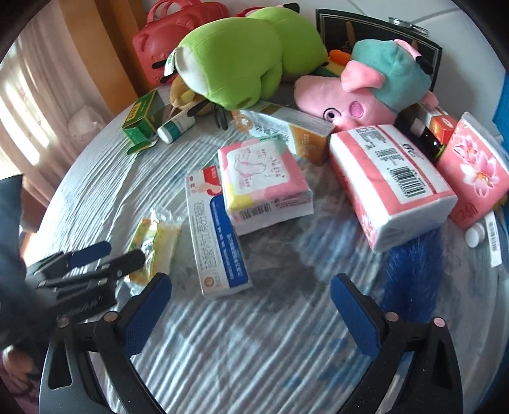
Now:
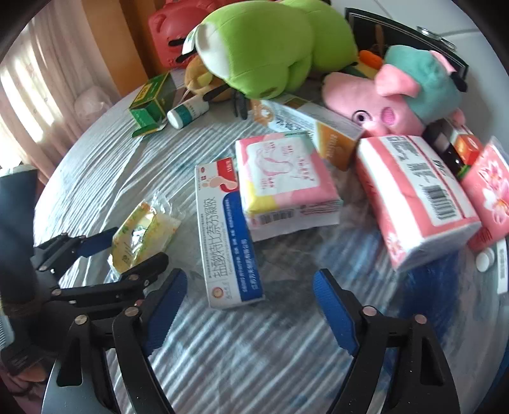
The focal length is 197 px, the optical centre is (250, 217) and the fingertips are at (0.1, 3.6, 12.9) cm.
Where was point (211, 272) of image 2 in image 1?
[203, 264]
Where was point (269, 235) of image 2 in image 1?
[251, 229]
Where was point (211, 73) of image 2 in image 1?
[192, 91]
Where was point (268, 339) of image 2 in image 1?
[259, 323]
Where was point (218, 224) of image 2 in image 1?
[206, 223]
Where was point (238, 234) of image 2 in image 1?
[224, 230]
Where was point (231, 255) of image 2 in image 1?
[219, 248]
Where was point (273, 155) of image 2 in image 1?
[249, 159]
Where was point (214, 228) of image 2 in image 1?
[204, 227]
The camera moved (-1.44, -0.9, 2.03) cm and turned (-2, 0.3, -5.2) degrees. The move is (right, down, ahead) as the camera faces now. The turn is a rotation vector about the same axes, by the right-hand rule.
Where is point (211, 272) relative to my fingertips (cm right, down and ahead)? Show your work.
In image 1: (203, 264)
Lens distortion: small
Corrected for the turn = (203, 264) rotated by (2, -0.3, 5.2) degrees = (199, 252)
Shift in y = 252 - 272 = -20 px
Pixels from centre = 252 - 217 = 35 px
Depth = (focal length * move down - pixels from centre * move ahead) / shift = (197 * (-0.9) - 35 * 2.03) / (-20) = (-177.3 - 71.05) / (-20) = -248.35 / (-20) = 12.4 cm
Right of the camera ~ -2.6 cm
Down from the camera ~ 3.6 cm
Offset = (right, down, depth) - fingertips = (-2.6, 3.6, 12.4) - (0.1, 3.6, 12.9) = (-2.7, 0.0, -0.5) cm
Is that point where the fingertips would close? maybe
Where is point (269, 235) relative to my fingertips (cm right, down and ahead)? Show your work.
In image 1: (251, 229)
Lens distortion: small
Corrected for the turn = (251, 229) rotated by (2, -0.3, 5.2) degrees = (249, 222)
Shift in x = 249 - 269 = -20 px
Pixels from centre = 249 - 250 = -1 px
Depth = (focal length * move right - pixels from centre * move ahead) / shift = (197 * (-1.44) - (-1) * 2.03) / (-20) = (-283.68 - (-2.03)) / (-20) = -281.65 / (-20) = 14.1 cm
Right of the camera = (x - centre x) * depth / focal length = (269 - 250) * 14.1 / 197 = 1.4 cm
Down from the camera = (y - centre y) * depth / focal length = (235 - 217) * 14.1 / 197 = 1.3 cm
Offset = (right, down, depth) - fingertips = (1.4, 1.3, 14.1) - (0.1, 3.6, 12.9) = (1.3, -2.3, 1.2) cm
Is that point where the fingertips would close? no
